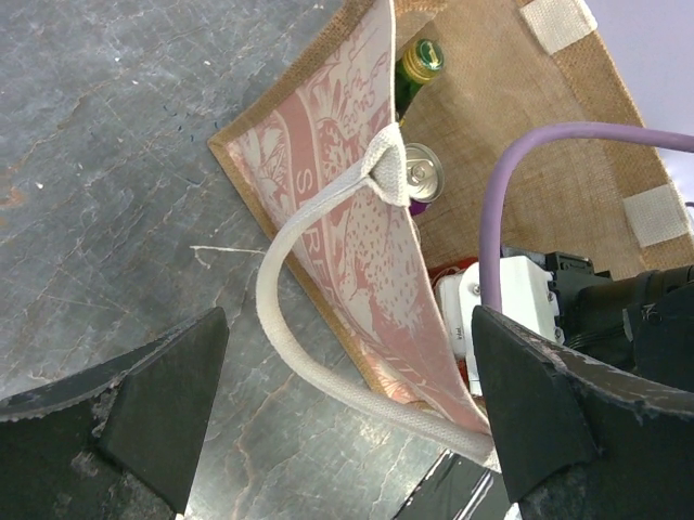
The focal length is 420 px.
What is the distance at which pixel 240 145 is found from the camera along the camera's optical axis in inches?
15.18

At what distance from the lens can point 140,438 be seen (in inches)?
3.50

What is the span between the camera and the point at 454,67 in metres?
0.331

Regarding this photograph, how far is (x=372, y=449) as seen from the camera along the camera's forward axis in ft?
1.386

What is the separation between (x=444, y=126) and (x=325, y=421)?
0.300 meters

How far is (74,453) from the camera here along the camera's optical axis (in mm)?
68

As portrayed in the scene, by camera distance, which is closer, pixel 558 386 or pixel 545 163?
pixel 558 386

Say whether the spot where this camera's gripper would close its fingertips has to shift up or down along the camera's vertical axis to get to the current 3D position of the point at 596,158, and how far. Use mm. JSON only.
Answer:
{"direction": "up", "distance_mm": 99}

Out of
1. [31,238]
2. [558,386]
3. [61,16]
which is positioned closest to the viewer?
[558,386]

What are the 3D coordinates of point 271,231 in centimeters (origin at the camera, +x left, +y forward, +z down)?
(7.9, 41.0, -2.7)

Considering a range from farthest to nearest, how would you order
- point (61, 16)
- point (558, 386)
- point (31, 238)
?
point (61, 16) > point (31, 238) > point (558, 386)

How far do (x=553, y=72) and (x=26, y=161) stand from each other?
16.19 inches

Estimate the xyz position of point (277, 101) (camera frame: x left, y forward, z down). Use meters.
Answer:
(0.054, 0.296, -0.111)

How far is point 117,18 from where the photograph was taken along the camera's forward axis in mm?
381

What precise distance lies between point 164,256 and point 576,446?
0.354m

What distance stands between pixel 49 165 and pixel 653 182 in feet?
1.522

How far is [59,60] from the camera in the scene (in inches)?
13.87

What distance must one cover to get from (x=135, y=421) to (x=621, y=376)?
10.2 cm

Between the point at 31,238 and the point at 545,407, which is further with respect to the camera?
the point at 31,238

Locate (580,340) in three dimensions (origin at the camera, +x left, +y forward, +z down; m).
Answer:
(-0.124, 0.229, 0.044)

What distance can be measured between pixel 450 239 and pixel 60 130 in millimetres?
371

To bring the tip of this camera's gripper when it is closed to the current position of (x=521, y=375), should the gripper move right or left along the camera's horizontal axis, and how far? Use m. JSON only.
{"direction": "right", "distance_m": 0.044}

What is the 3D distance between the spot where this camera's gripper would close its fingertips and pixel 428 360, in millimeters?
74

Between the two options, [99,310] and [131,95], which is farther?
[131,95]

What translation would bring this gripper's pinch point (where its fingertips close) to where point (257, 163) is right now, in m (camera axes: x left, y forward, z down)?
(0.081, 0.216, -0.102)

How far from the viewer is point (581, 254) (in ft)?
1.147

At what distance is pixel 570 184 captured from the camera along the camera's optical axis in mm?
350
